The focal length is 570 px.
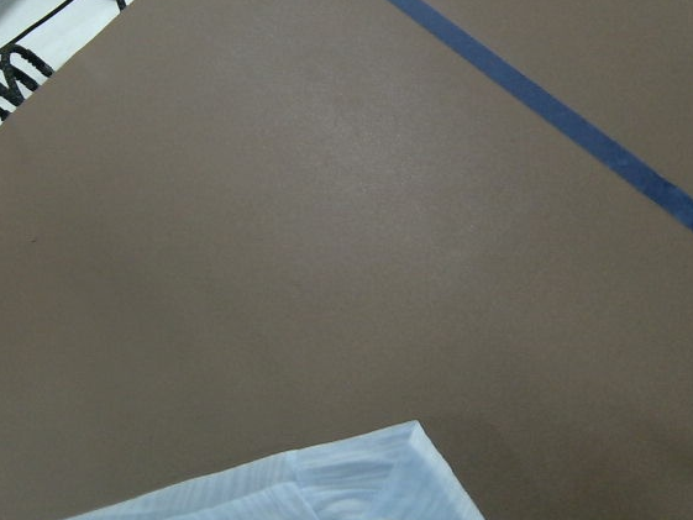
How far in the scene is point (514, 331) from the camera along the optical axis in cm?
21.7

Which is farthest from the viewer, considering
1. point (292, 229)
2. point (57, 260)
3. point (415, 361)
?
point (57, 260)

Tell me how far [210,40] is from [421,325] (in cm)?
18.8

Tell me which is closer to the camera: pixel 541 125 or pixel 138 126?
pixel 541 125

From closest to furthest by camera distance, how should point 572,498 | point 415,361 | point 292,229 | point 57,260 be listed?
1. point 572,498
2. point 415,361
3. point 292,229
4. point 57,260

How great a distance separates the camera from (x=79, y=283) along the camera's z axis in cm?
27.4

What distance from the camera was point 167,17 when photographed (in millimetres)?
310

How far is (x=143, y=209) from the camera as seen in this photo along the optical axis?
0.277 metres

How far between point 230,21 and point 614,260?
0.220 metres

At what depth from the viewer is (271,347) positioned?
0.786 feet

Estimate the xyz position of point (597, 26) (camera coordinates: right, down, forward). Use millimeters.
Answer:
(107, -99, 244)

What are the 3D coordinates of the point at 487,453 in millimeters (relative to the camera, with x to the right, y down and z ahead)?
(50, 69, 207)

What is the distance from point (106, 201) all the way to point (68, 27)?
28.2 cm

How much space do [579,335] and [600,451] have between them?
4.0 cm

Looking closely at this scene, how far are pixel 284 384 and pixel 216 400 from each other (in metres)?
0.031

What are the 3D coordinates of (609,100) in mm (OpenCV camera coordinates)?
(107, -65, 233)

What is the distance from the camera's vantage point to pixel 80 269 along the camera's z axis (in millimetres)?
276

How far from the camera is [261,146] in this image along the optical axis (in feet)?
0.886

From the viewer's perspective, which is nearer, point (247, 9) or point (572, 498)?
point (572, 498)

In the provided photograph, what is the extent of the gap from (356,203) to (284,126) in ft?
0.181

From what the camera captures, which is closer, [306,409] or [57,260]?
[306,409]

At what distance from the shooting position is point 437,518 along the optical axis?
194 millimetres

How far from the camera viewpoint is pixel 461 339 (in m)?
0.221
